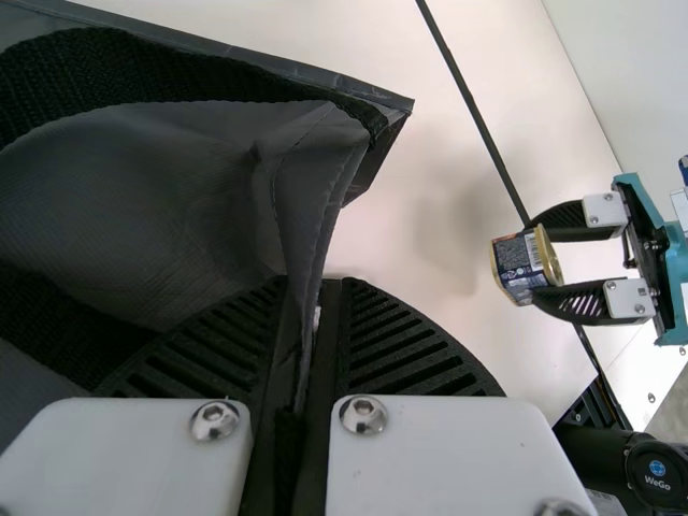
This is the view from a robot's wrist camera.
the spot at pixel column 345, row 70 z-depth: 18.5 inches
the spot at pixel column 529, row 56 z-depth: 26.0 inches
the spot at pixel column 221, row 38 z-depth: 16.0 inches
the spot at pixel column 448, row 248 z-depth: 18.8 inches
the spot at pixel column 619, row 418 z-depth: 21.9 inches
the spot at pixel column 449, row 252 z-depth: 18.8 inches
